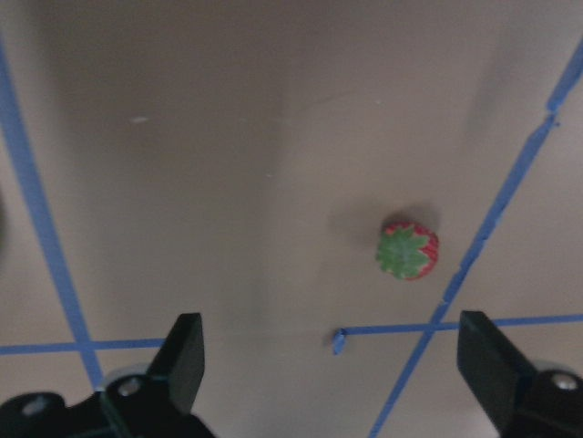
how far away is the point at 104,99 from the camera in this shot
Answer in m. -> 0.169 metres.
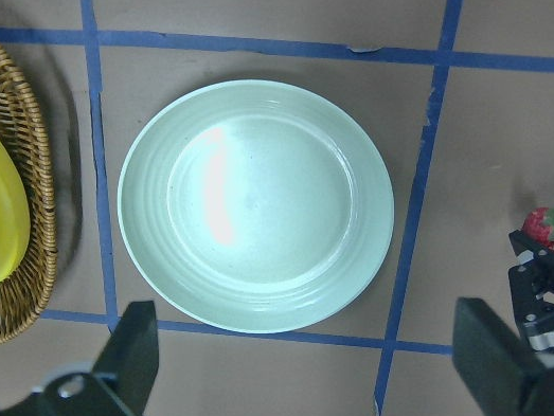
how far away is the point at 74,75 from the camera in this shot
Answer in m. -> 0.342 metres.
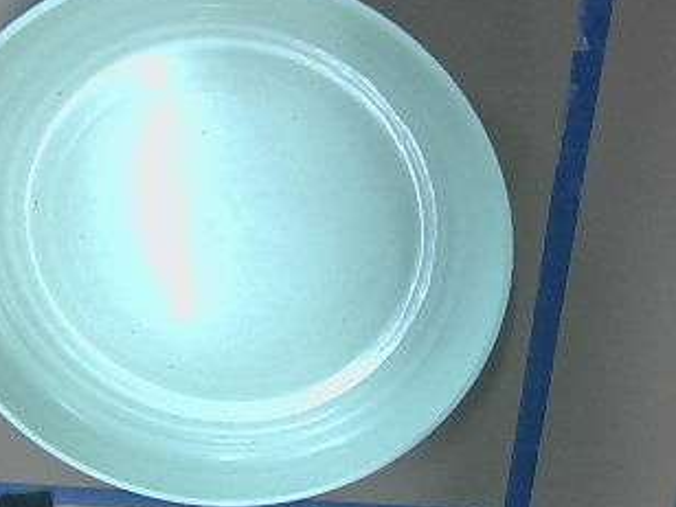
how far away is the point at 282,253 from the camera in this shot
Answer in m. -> 0.356 metres.
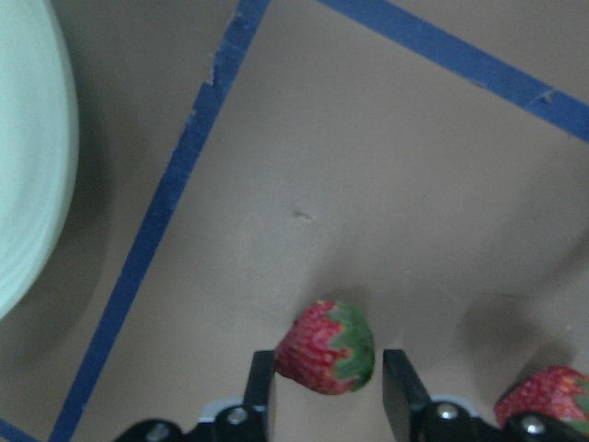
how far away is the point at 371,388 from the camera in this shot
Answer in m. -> 0.168 metres.
